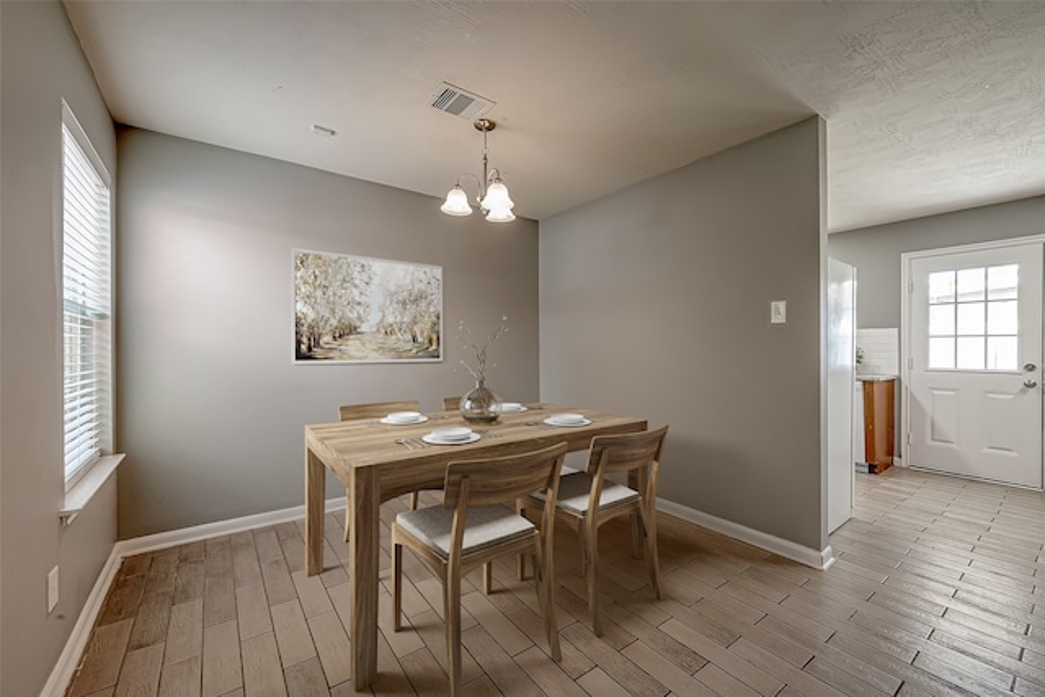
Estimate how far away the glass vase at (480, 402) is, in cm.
235.5
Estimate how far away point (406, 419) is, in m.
2.365
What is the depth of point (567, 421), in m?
2.361
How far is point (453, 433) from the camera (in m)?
1.938
